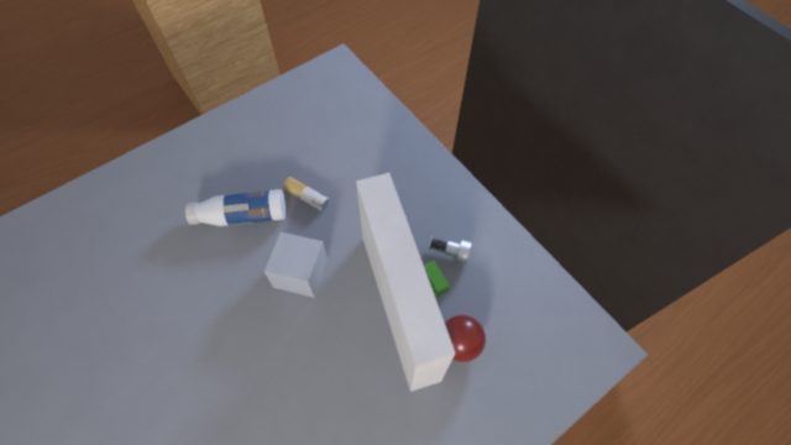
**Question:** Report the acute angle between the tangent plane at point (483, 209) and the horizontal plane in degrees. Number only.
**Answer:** 0

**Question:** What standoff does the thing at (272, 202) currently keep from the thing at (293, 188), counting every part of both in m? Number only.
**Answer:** 0.011

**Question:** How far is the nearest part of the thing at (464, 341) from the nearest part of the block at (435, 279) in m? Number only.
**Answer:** 0.039

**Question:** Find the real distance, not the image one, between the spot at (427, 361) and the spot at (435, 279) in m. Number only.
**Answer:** 0.184

